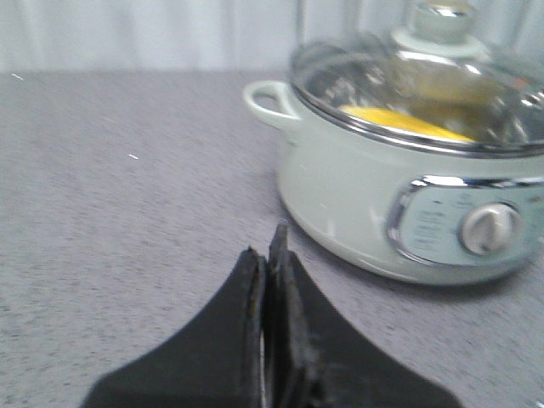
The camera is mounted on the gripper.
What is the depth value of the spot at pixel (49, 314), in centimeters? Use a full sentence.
From the lens, the spot at pixel (49, 314) is about 30.9cm away.
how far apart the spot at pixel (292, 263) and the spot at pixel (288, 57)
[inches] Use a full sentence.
In the real scene, the spot at pixel (292, 263) and the spot at pixel (288, 57) are separated by 26.5in, point to point.
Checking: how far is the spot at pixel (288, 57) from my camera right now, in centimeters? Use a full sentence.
In camera coordinates, the spot at pixel (288, 57) has a depth of 73.9cm.
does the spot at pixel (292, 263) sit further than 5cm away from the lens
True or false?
True.
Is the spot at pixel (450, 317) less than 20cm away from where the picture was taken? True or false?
False.
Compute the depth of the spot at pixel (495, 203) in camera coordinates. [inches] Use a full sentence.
The estimated depth of the spot at pixel (495, 203) from the camera is 10.6in.
